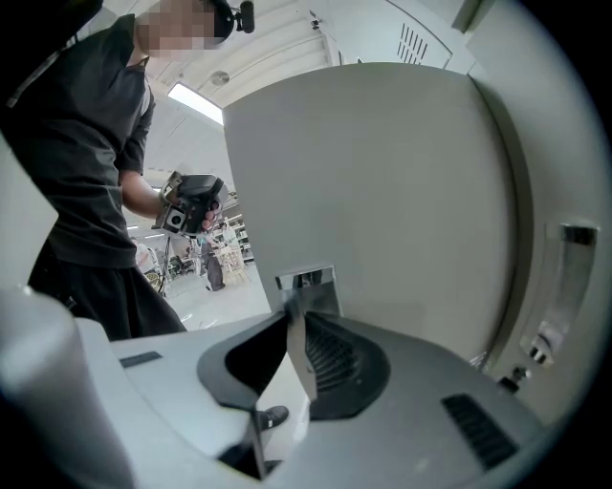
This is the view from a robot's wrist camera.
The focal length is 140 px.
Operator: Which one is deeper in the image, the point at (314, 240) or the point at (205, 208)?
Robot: point at (205, 208)
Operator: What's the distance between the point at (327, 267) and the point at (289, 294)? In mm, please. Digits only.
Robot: 33
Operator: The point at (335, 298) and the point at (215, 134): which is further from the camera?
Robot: point at (215, 134)
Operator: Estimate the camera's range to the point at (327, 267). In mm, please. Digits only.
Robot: 98
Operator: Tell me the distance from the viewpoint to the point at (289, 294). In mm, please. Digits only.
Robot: 100
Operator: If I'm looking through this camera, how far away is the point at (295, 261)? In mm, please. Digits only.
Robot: 99
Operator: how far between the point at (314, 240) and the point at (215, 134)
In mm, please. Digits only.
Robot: 3144
